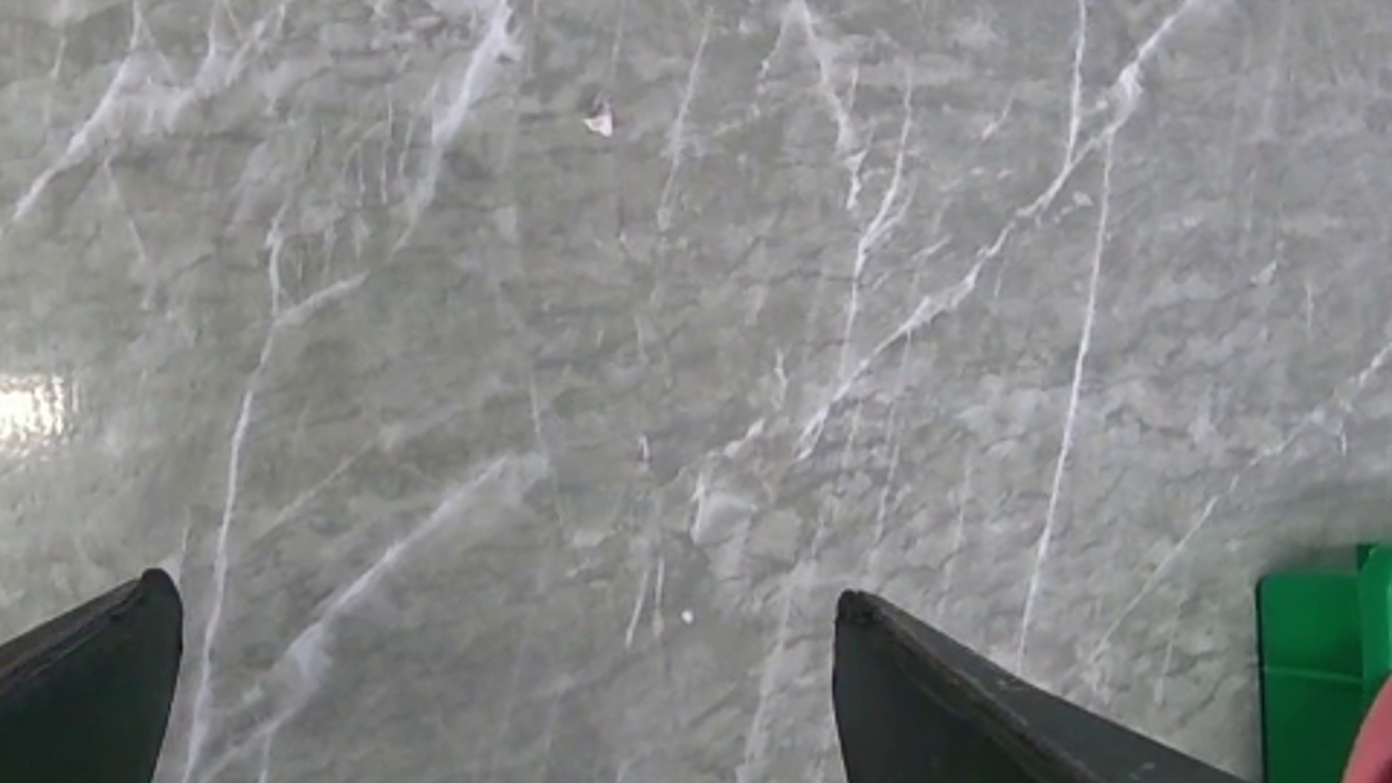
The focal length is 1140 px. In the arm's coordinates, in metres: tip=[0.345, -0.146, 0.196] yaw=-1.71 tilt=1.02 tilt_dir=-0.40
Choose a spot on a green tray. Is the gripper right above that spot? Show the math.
Green tray: at (1335, 627)
Spot straight below the gripper: (274, 588)
Offset right in the image ≈ 0.393 m
Offset up in the image ≈ -0.013 m
Image right, in the arm's axes = (cos(yaw), sin(yaw)) = (cos(-1.71), sin(-1.71)) = (-0.139, -0.990)
Image up, in the arm's axes = (-sin(yaw), cos(yaw)) = (0.990, -0.139)
Move = offset right × image right + offset up × image up = 0.393 × (-0.139, -0.990) + (-0.013) × (0.990, -0.139) = (-0.067, -0.387) m
Goal = tip + move = (0.345, -0.146) + (-0.067, -0.387) = (0.278, -0.533) m
Length of the move = √((-0.067)² + (-0.387)²) = 0.393 m
Lined up (within 0.02 m)? 0.393 ≥ 0.02, so no
